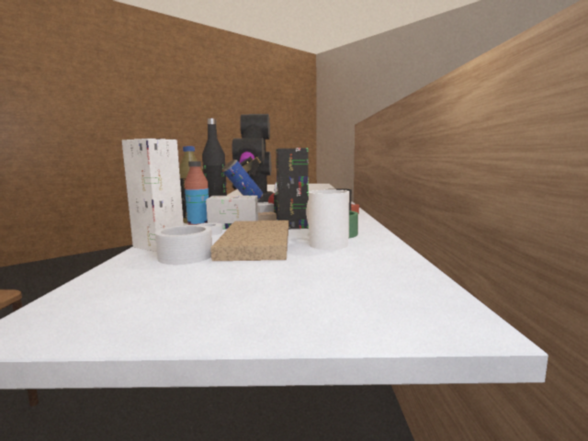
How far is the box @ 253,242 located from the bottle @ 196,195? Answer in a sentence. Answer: They're about 294 millimeters apart.
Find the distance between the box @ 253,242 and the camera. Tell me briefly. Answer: About 597 millimeters.
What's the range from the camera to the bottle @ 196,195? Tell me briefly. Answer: About 820 millimeters from the camera.
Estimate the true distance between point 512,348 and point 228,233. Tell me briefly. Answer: roughly 493 millimeters
